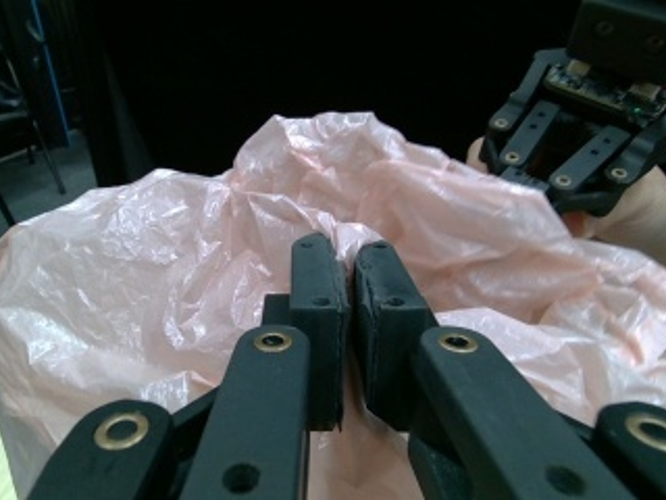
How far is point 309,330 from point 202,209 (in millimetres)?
97

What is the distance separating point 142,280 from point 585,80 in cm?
20.7

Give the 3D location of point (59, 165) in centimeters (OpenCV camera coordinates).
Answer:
(-143.9, -44.4, 226.6)

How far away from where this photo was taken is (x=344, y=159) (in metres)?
0.174

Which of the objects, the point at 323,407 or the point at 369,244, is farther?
the point at 369,244

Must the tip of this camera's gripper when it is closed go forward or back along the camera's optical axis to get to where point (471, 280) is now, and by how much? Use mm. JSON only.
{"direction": "forward", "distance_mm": 25}

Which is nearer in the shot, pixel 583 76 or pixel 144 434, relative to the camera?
pixel 144 434

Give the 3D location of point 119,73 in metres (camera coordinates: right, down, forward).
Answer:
(-0.732, -0.603, 1.493)

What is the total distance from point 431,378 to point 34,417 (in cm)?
10.9

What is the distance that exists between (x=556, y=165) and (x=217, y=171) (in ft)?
4.779

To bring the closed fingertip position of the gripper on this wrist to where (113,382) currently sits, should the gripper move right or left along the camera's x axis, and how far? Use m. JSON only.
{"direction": "left", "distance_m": 0.061}

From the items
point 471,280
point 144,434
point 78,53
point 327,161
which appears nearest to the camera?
point 144,434

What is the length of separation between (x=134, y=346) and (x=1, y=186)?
98.32 inches

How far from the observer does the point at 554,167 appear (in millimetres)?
226

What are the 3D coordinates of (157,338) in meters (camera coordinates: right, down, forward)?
(-0.053, 0.027, 0.132)

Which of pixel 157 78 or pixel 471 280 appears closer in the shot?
pixel 471 280

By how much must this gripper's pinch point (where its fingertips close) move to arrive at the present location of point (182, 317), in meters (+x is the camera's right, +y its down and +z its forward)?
(-0.048, 0.013, 0.023)

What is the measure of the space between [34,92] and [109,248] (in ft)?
8.187

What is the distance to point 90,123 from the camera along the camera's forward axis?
152.7 centimetres

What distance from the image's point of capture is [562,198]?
0.597 ft

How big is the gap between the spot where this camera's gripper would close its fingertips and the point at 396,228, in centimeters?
4.4

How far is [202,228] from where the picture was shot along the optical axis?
16.1 cm

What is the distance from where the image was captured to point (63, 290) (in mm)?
140

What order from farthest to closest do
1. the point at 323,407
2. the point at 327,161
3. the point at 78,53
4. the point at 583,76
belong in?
the point at 78,53 → the point at 583,76 → the point at 327,161 → the point at 323,407

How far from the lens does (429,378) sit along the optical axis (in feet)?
0.235

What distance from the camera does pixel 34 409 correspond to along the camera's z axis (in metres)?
0.117

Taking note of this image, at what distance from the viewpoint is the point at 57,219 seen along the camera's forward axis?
0.153m
